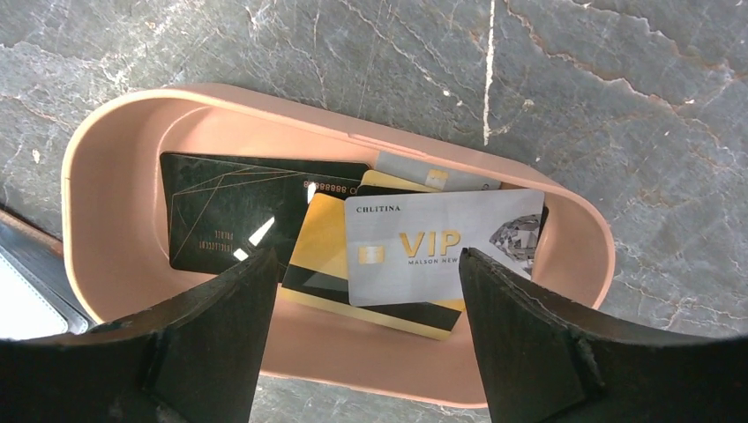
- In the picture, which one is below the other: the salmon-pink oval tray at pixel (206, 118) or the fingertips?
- The fingertips.
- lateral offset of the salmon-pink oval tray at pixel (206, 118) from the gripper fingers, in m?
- 0.063 metres to the left.
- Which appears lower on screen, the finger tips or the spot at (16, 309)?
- The spot at (16, 309).
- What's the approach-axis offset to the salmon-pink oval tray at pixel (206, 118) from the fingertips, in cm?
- 4.1 centimetres.
